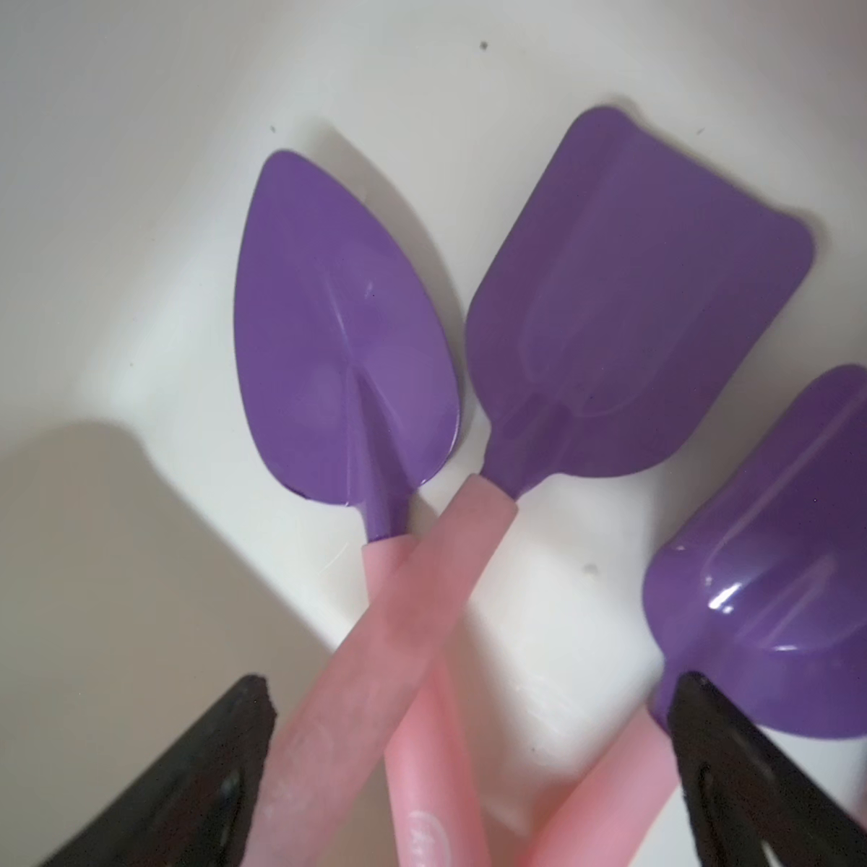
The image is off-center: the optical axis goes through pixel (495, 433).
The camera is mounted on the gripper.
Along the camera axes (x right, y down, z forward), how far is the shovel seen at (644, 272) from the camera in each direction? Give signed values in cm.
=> [4.4, -4.0, 13.4]
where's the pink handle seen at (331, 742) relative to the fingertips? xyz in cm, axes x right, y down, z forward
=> [-3.7, 1.9, 2.1]
